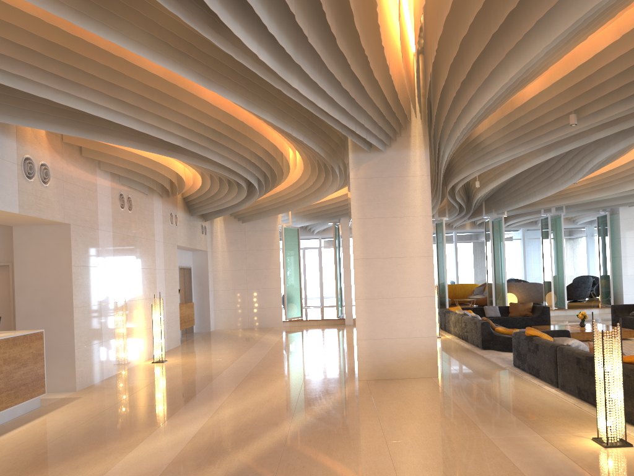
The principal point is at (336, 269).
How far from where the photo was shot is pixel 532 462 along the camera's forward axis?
15.1ft

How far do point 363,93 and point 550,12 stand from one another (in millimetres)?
2627

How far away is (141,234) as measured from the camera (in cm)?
1166

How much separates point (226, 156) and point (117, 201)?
9.92ft

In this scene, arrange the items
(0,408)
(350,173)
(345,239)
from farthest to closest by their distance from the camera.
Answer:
(345,239), (350,173), (0,408)

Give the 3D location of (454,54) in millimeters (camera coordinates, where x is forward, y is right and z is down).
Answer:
(5422, 1172, -2120)

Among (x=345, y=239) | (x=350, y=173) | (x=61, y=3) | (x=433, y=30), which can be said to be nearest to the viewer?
(x=61, y=3)

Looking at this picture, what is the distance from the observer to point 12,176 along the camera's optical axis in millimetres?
7020

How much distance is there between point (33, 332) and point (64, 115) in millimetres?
2899

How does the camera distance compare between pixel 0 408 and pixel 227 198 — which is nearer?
pixel 0 408

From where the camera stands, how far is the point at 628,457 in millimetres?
4644

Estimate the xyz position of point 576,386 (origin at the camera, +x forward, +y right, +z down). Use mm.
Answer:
(6669, 2924, 1416)

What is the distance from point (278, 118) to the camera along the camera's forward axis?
6.79 metres

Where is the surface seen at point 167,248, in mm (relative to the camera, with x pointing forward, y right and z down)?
(13465, -4133, -512)

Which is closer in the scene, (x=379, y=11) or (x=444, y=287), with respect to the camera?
(x=379, y=11)

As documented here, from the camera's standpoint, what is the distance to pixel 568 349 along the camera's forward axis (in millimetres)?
6946

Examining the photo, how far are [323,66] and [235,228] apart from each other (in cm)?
1303

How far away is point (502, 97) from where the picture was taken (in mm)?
6532

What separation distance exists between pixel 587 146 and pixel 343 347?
646 cm

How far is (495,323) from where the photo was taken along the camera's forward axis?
14610mm

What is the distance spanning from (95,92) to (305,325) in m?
13.2

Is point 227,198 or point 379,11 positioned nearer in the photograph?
point 379,11

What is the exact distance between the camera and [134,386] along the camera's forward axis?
876 centimetres
